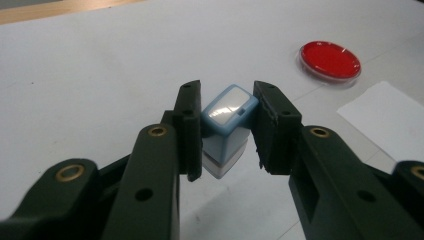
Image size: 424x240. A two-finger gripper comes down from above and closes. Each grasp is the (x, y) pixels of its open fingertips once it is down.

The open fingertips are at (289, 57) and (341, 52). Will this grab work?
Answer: Yes

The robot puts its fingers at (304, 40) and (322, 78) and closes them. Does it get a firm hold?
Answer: No

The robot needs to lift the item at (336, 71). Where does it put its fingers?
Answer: [[295, 51], [360, 80]]

